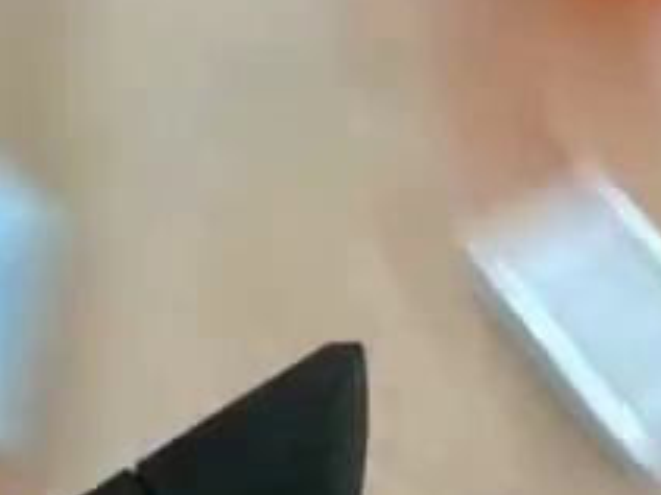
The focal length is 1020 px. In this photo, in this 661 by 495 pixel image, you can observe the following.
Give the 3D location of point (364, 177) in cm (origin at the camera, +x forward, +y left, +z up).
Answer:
(39.9, -1.5, 2.8)

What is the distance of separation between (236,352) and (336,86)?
0.125 meters

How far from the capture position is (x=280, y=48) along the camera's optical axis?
43.2 centimetres

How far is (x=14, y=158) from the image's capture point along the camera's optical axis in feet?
1.315

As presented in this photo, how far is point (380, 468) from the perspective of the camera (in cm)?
34.0

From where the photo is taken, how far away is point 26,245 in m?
0.362

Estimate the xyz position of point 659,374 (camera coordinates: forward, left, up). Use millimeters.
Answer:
(337, -113, -44)

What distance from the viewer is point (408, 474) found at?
0.340m

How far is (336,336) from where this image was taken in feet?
1.197

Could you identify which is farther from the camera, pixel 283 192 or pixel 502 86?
pixel 502 86

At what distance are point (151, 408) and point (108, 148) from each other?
108 mm

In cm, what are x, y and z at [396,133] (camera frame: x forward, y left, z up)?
(41.0, -2.8, 4.6)

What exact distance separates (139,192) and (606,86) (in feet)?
0.651

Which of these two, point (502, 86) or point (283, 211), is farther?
point (502, 86)

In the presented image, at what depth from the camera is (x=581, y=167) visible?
1.324 feet

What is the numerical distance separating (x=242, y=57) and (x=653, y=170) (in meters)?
0.176

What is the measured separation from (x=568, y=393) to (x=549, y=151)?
106mm

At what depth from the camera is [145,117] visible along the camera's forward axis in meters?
0.412

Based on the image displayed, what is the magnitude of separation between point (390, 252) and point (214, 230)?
0.065 meters

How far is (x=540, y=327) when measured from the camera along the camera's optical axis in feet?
1.139
